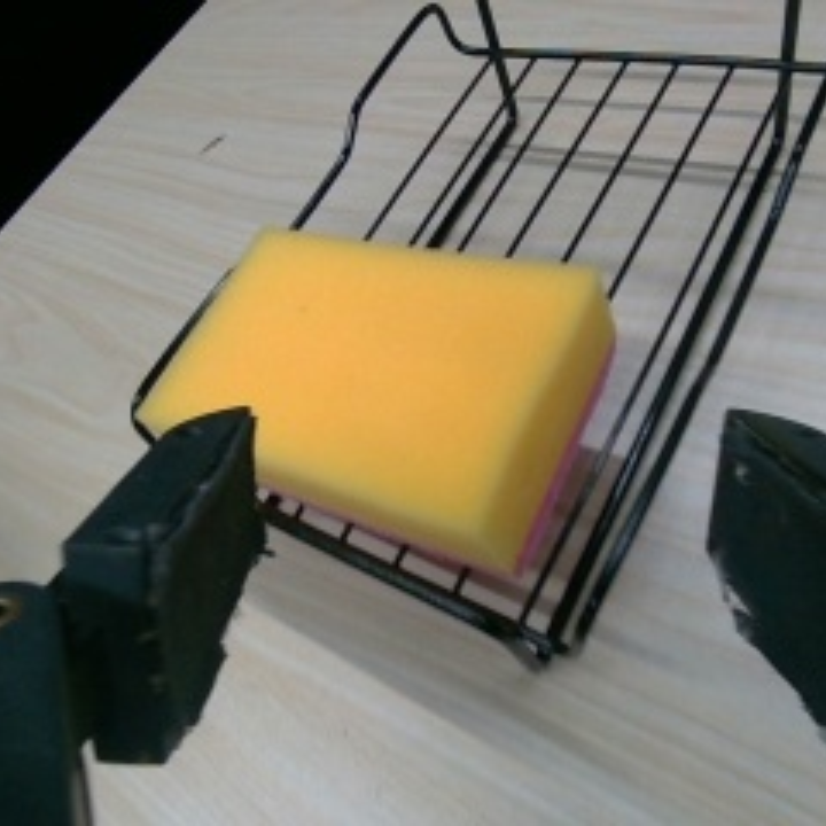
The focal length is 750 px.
the yellow sponge grasp width: 7.2 cm
